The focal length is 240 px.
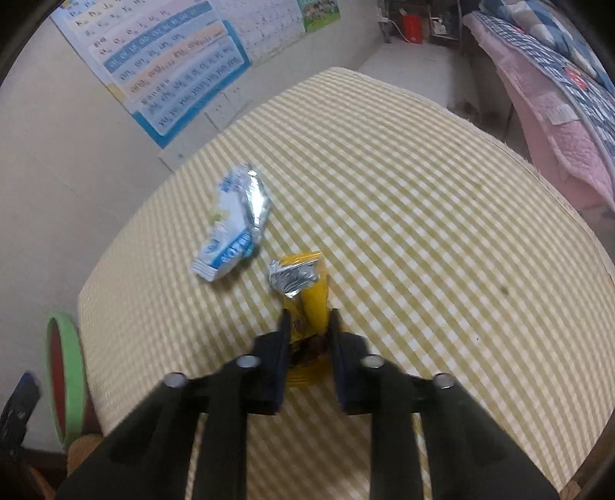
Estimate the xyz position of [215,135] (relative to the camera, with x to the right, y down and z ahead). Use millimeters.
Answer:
(-255, -341, 553)

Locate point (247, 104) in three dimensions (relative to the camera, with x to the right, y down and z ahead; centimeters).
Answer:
(-18.3, -47.6, 59.3)

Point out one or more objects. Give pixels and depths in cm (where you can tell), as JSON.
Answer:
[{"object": "checked tablecloth", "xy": [423, 230], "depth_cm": 13.9}, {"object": "letter poster", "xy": [165, 65]}, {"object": "yellow snack wrapper", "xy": [307, 296], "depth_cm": 11.3}, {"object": "bin", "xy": [71, 369]}]

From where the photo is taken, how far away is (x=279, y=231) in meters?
0.169

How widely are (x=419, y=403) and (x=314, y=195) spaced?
0.150 m

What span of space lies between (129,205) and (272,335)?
529 mm

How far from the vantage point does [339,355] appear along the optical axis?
0.085 meters

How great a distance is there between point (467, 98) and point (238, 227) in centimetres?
127.6

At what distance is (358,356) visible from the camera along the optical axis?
0.085 m

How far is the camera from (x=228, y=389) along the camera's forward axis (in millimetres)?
64

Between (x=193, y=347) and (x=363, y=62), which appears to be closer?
(x=193, y=347)

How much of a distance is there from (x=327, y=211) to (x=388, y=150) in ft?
0.253

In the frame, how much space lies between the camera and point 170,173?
0.484 m

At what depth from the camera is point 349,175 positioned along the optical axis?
17.2 cm

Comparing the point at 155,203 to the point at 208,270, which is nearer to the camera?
the point at 208,270

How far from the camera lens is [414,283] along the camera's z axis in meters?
0.128

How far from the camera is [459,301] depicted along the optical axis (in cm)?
11.5

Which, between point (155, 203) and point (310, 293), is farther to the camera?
point (155, 203)
